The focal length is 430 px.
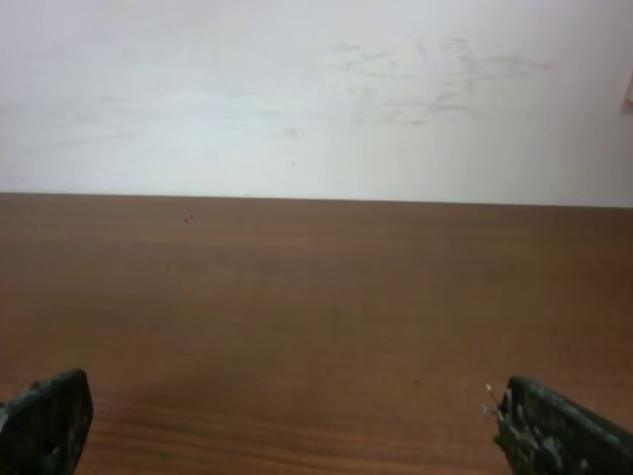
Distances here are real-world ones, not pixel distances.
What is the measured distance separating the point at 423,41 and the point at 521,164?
0.211 metres

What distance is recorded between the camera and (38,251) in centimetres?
50.7

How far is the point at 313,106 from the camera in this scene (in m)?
0.576

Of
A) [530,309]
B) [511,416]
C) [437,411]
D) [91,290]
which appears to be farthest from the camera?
[91,290]

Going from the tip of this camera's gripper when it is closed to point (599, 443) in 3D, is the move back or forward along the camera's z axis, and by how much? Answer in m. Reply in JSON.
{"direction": "back", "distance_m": 0.028}

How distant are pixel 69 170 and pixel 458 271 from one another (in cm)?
59.0

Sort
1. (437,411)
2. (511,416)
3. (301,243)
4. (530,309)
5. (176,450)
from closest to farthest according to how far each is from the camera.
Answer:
(511,416)
(176,450)
(437,411)
(530,309)
(301,243)

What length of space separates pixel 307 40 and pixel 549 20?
0.284 meters

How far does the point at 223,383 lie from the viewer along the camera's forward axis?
1.066 ft

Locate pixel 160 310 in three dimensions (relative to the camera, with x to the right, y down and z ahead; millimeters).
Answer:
(-150, 70, 406)

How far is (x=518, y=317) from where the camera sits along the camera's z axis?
0.393 meters

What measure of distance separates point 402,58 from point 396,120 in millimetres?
77

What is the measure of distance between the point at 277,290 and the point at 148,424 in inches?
7.02

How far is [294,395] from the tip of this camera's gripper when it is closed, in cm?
23.5

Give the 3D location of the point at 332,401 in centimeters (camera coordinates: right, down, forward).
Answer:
(1.2, 11.9, 31.0)

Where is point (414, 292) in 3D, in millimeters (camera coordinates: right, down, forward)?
(97, 54, 430)

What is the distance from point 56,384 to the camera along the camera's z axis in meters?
0.080

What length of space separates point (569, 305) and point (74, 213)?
0.626 metres

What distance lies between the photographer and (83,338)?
0.370 metres

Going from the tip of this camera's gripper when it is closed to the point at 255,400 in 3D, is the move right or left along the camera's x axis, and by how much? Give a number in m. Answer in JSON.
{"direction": "left", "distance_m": 0.041}

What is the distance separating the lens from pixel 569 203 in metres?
0.604

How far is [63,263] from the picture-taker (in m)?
0.485

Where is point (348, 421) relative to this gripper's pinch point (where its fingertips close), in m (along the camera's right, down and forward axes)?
(0.026, 0.092, 0.200)

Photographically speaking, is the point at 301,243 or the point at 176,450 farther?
the point at 301,243

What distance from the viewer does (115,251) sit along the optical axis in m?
0.505

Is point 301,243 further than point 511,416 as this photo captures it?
Yes

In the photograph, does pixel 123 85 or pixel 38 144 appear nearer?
pixel 123 85
